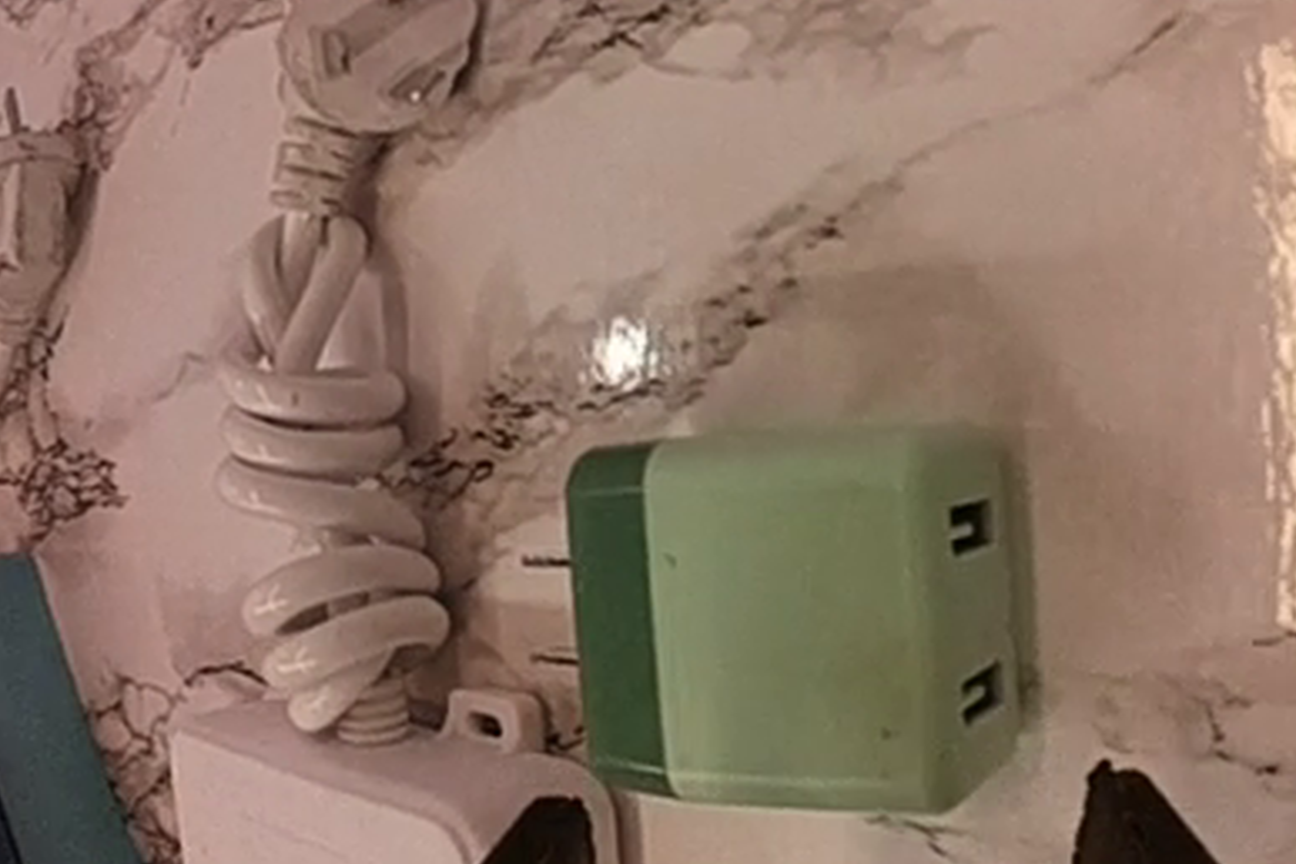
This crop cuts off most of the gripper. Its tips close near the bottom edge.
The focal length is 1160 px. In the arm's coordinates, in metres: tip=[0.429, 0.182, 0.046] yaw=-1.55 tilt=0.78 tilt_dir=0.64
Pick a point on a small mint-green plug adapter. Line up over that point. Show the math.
Small mint-green plug adapter: at (788, 614)
Spot straight below the gripper: (893, 806)
Offset right in the image ≈ -0.011 m
Offset up in the image ≈ 0.019 m
Image right, in the arm's axes = (cos(yaw), sin(yaw)) = (cos(-1.55), sin(-1.55)) = (0.021, -1.000)
Image up, in the arm's axes = (-sin(yaw), cos(yaw)) = (1.000, 0.021)
Move = offset right × image right + offset up × image up = -0.011 × (0.021, -1.000) + 0.019 × (1.000, 0.021) = (0.019, 0.011) m
Target = tip + move = (0.429, 0.182) + (0.019, 0.011) = (0.448, 0.193) m
Distance to move = √(0.019² + 0.011²) = 0.022 m
Already lined up (within 0.02 m)? 0.022 ≥ 0.02, so no
